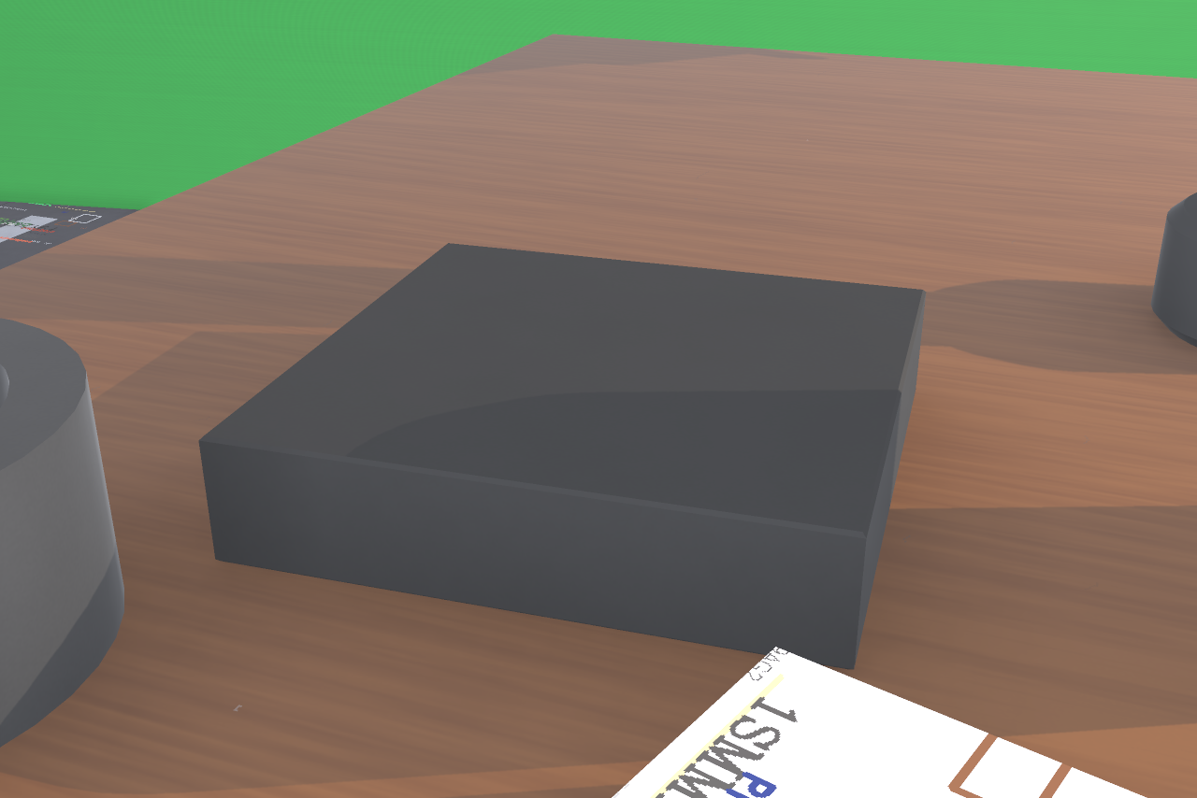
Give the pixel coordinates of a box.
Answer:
[589, 448]

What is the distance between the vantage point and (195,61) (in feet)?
10.09

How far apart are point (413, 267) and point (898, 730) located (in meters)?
0.29

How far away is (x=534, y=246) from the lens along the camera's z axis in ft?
1.54

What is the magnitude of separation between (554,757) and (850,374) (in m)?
0.12

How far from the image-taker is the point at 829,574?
0.24 metres

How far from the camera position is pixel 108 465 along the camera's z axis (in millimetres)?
323

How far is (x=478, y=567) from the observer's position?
0.867 feet

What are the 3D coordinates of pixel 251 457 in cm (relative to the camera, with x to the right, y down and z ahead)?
(-6.9, 1.2, 27.0)

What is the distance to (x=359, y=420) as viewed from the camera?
27.9 cm

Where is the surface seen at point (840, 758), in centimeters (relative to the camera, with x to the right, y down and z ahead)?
(3.4, 5.0, 18.9)

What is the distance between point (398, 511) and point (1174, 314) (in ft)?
0.80

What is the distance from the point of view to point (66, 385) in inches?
9.80

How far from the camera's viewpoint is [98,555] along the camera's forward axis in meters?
0.25

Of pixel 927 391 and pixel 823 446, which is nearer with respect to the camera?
pixel 823 446

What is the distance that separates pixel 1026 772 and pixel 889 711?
0.068ft

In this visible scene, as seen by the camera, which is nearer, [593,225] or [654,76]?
[593,225]
